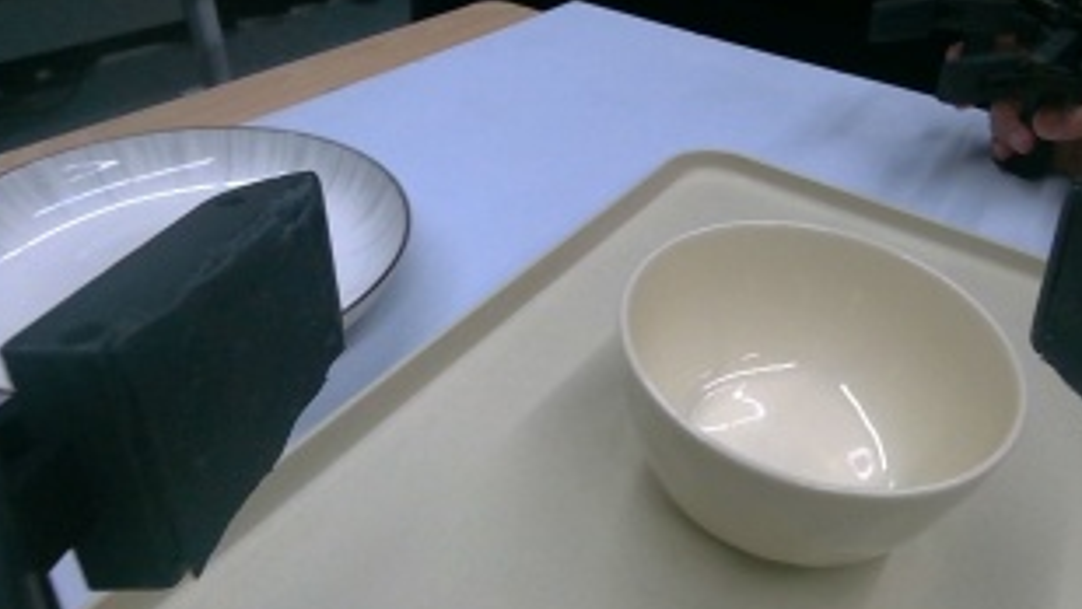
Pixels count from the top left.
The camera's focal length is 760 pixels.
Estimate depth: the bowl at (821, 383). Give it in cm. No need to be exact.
Approximately 29 cm.
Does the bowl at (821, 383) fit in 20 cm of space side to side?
Yep.
